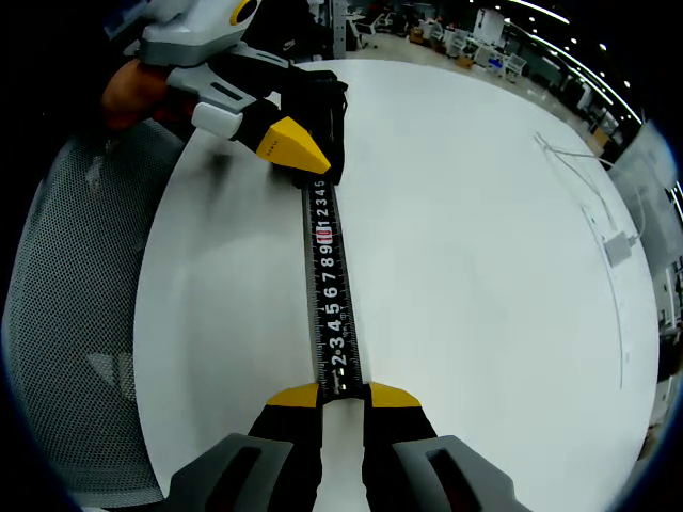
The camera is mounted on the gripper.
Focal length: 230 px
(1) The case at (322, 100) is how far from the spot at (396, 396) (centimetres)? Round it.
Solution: 19 centimetres.
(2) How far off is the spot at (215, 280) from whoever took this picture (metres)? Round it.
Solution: 0.15 metres.
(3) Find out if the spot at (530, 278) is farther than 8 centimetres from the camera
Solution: Yes.
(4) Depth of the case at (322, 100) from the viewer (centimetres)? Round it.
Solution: 13 centimetres.
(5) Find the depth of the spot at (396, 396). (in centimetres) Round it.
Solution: 9 centimetres.
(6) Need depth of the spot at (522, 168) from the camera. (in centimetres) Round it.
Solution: 19 centimetres.
